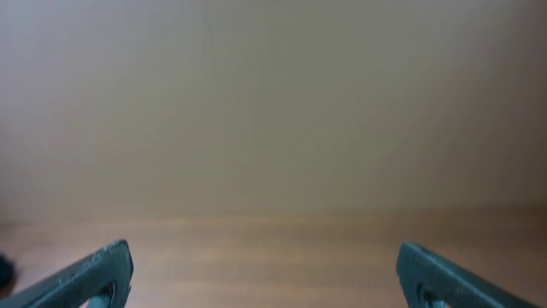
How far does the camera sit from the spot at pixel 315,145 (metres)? Estimated at 0.605 m.
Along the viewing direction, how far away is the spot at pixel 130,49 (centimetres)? Close to 58.3 cm.
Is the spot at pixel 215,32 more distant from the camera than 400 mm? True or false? True.
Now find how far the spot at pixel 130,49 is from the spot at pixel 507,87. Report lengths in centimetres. roughly 74.7 cm
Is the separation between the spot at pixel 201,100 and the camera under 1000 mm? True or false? True.
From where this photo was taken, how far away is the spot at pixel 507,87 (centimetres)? Somewhere near 51.0 cm.
